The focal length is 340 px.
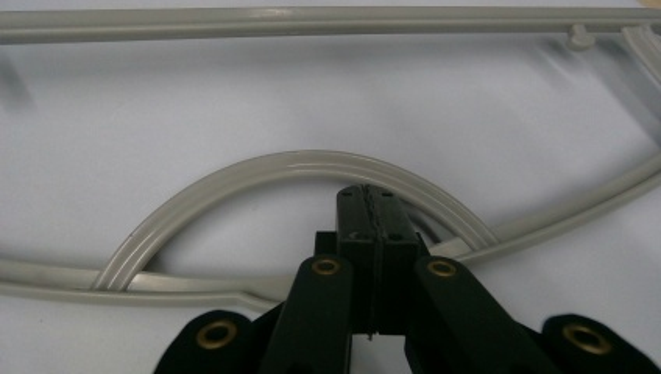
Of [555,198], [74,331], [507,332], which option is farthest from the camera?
[555,198]

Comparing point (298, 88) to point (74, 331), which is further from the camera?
point (298, 88)

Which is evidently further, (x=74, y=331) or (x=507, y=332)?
(x=74, y=331)

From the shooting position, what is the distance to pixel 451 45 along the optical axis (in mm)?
151

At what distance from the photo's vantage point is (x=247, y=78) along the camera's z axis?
0.466 feet

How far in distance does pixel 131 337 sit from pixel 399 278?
0.296 ft

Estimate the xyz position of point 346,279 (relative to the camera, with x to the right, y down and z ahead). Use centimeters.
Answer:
(0.3, 1.7, 6.3)

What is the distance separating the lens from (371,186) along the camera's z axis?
99 millimetres

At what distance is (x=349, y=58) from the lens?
147 millimetres

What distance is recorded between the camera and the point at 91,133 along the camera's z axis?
131mm

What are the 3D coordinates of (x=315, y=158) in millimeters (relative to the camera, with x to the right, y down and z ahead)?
(-5, -10, 122)

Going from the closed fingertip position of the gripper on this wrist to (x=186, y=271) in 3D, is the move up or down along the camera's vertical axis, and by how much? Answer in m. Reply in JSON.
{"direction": "down", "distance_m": 0.022}

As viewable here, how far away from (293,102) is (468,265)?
0.089 m

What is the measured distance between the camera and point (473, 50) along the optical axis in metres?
0.151

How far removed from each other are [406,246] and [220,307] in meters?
0.055

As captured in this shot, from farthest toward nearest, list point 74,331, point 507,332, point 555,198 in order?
point 555,198 > point 74,331 > point 507,332

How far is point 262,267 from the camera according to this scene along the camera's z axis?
116 mm

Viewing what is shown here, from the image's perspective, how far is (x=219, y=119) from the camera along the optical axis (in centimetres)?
13.5

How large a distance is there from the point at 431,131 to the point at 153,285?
4.55 inches

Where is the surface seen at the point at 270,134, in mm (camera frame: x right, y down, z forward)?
(-23, -20, 133)

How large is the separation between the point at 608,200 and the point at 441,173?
0.063 meters

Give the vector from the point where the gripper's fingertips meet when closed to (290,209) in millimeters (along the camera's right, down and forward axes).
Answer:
(-23, 2, 11)

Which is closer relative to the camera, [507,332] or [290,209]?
[507,332]

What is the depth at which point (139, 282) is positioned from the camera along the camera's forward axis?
111 millimetres

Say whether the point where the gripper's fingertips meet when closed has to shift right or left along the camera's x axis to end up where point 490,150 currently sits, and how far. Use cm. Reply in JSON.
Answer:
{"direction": "right", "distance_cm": 5.5}

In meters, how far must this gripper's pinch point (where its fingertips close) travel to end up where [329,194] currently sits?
0.011
